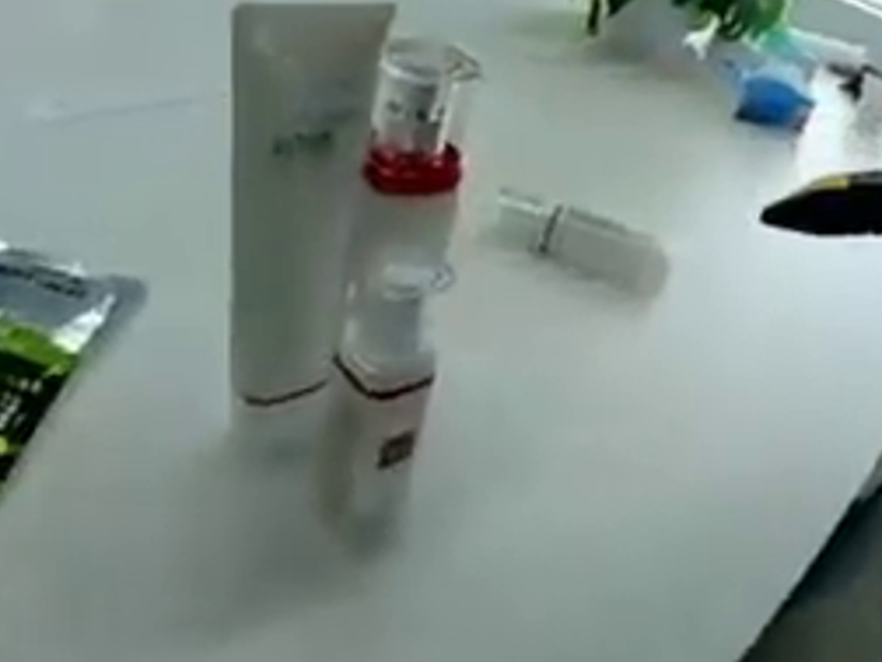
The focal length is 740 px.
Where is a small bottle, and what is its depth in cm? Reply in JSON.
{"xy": [383, 362], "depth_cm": 23.0}
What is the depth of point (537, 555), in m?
0.285
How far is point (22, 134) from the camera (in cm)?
49.7
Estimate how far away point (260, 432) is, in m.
0.300
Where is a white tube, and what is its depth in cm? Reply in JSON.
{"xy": [306, 61], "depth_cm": 22.2}
